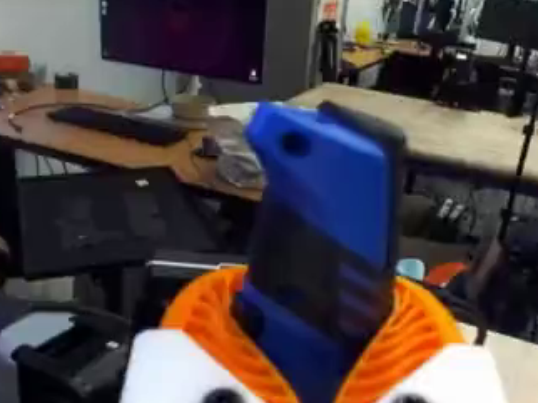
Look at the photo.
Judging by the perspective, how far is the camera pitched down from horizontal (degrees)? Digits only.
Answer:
26
